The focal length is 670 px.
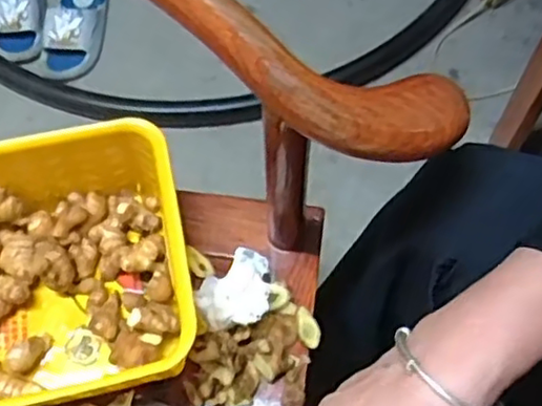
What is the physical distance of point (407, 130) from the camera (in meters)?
0.394

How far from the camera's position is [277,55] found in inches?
14.86

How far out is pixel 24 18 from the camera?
1.153 metres

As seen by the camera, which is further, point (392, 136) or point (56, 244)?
point (56, 244)

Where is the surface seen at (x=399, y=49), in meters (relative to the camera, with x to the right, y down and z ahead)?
(0.219, -0.262, 1.152)

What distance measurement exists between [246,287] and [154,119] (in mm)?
614

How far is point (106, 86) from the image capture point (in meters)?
1.175

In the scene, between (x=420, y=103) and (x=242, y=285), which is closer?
(x=420, y=103)

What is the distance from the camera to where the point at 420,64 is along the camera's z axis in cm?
116.8

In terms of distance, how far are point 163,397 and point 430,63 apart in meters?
0.831

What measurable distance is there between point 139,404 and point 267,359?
4.03 inches

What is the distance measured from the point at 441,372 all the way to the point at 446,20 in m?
0.957

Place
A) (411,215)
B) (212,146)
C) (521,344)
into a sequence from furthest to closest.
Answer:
(212,146) > (411,215) > (521,344)

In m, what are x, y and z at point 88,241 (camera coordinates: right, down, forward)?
(-0.154, 0.033, 0.566)

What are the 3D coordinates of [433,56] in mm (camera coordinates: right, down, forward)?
(280, -254, 1165)

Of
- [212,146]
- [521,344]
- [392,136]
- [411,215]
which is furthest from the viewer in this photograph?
[212,146]

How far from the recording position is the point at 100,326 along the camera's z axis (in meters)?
0.530

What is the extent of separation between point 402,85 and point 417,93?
0.033ft

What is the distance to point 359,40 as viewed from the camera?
1237mm

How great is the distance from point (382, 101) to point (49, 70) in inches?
35.20

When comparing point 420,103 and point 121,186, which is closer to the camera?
point 420,103

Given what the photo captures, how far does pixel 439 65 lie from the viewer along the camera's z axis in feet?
3.856

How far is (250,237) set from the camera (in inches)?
23.28
